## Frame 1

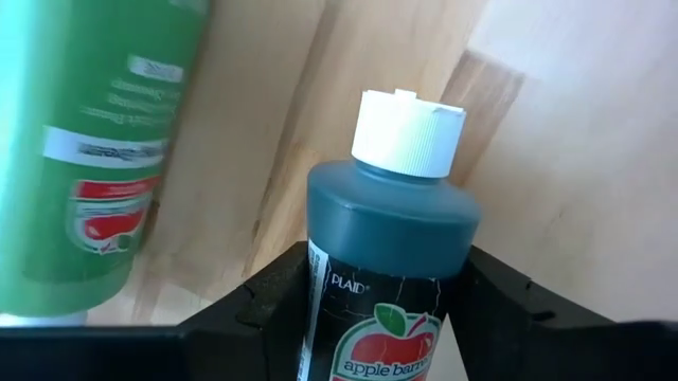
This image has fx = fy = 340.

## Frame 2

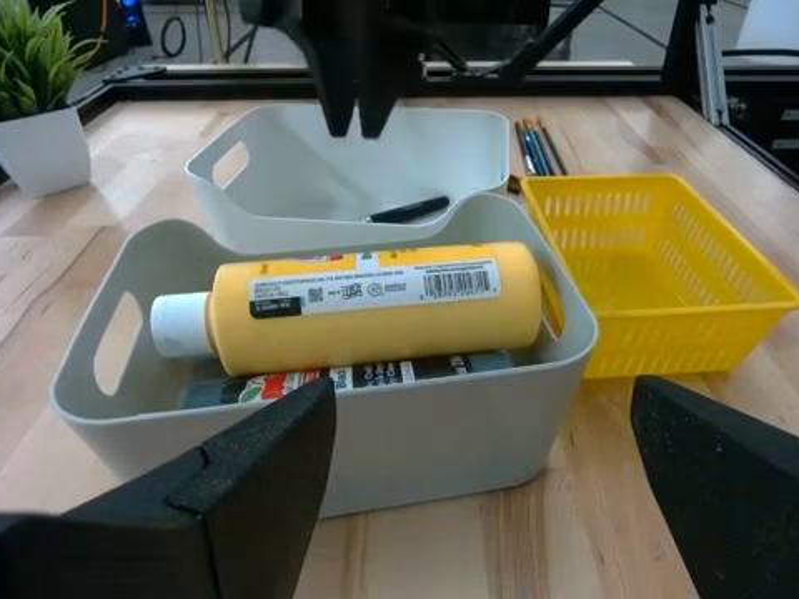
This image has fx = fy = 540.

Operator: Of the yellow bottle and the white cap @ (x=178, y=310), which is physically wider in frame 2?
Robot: the yellow bottle
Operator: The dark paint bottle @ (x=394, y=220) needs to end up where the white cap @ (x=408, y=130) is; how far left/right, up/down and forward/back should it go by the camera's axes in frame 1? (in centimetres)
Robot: 0.4 centimetres right, 2.1 centimetres up, 0.5 centimetres forward
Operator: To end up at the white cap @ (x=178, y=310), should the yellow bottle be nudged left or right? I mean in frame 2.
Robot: left
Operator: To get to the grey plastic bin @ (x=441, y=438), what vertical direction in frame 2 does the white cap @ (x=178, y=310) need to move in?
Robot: down
